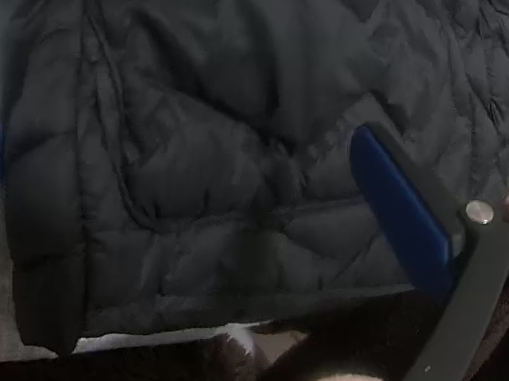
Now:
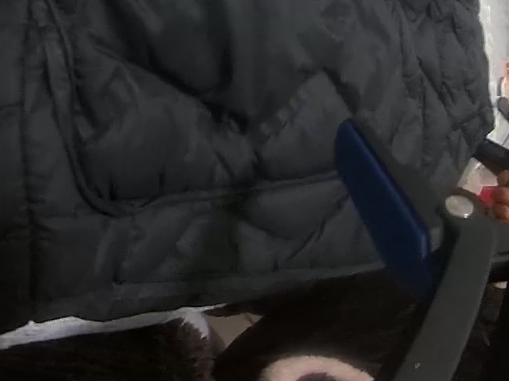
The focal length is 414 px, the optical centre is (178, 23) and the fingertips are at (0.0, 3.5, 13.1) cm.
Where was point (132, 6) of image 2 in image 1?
[179, 40]
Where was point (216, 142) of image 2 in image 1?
[263, 164]
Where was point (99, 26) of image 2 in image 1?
[146, 60]
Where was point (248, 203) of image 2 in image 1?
[294, 223]
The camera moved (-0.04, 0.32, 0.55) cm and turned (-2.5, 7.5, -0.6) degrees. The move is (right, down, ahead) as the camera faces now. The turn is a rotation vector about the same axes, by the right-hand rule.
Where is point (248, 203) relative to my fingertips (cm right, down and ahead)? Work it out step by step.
Same point in image 1: (294, 223)
Lens distortion: too large to triangulate
Depth by eye ≈ 13.2 cm
Right of the camera ≈ 2.4 cm
Down from the camera ≈ 6.3 cm
Offset = (right, down, depth) − fingertips = (2.4, 6.3, 13.2) − (0.0, 3.5, 13.1) = (2.4, 2.8, 0.1) cm
Between the fingers? no
